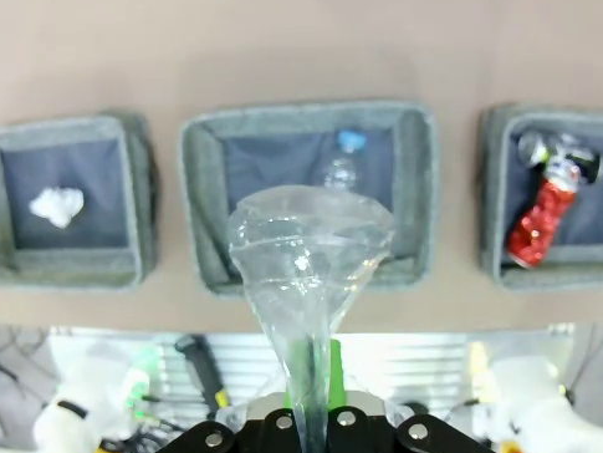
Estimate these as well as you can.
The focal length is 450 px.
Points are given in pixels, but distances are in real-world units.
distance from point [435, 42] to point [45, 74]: 52.4 centimetres.
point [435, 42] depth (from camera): 52.4 centimetres.
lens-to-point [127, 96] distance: 55.5 centimetres.
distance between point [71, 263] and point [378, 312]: 45.4 centimetres.
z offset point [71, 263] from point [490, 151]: 10.1 centimetres.
